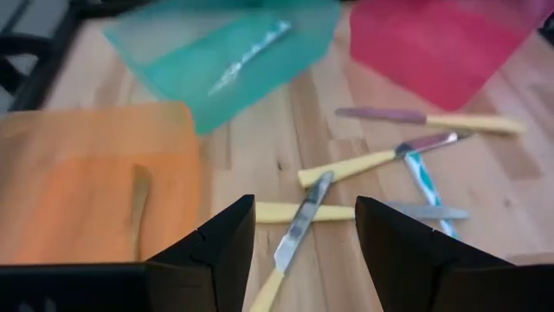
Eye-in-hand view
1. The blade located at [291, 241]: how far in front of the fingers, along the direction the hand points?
approx. 0.120 m
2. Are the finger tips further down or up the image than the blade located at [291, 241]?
up
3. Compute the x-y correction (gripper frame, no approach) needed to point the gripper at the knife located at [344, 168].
right 0.058 m, down 0.056 m
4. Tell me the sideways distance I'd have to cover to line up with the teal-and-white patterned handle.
right 0.133 m
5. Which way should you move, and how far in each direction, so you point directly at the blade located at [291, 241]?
left 0.000 m, down 0.104 m
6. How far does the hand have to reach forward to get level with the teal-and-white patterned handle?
approx. 0.185 m
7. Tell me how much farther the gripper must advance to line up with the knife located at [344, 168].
approx. 0.180 m
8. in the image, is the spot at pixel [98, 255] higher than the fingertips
no
